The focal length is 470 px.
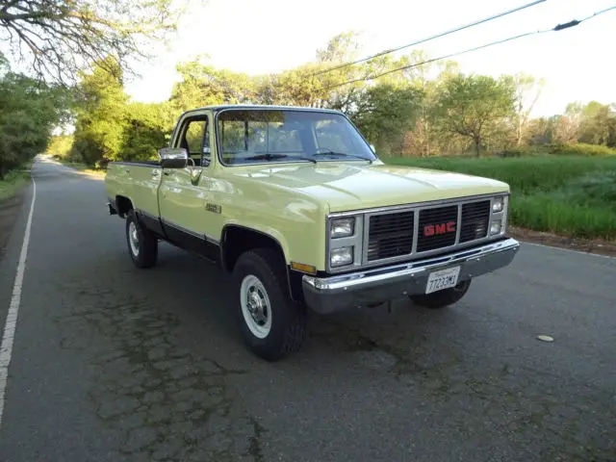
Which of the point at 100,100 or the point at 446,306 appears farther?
the point at 100,100

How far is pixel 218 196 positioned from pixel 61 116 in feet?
120

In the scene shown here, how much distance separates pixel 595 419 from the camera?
285cm

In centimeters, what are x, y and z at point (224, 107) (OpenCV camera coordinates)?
(-81, -120, 458)

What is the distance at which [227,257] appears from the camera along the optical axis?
13.3 feet

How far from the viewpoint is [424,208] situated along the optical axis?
11.2ft

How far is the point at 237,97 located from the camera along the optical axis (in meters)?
39.7

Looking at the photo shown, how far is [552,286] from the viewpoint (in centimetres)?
557

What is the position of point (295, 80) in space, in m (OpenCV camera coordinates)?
(-0.98, -12.31, 38.69)

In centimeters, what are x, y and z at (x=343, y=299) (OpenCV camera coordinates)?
(22, 44, 302)

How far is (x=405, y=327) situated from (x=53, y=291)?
417 centimetres

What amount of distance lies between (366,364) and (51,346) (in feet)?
8.74

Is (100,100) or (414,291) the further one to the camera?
(100,100)

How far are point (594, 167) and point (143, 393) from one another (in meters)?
19.4

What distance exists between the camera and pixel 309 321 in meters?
4.45

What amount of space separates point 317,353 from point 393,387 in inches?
29.7

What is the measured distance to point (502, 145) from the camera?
5222 centimetres

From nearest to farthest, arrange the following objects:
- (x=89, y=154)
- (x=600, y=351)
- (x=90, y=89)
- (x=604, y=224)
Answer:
(x=600, y=351)
(x=604, y=224)
(x=90, y=89)
(x=89, y=154)

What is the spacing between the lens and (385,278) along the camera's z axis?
10.3 feet

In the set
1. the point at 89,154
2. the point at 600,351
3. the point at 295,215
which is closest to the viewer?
the point at 295,215

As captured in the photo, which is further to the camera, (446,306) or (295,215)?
(446,306)

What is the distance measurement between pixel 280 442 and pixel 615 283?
4.90 m

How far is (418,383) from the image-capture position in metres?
3.29
